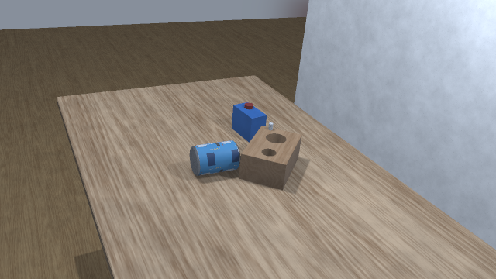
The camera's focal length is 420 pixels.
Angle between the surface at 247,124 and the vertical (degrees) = 1
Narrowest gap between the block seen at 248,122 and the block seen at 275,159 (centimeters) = 3.8
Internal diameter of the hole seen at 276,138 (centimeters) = 5.3
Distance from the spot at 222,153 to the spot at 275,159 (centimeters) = 12.9
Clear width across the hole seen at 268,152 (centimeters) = 3.6
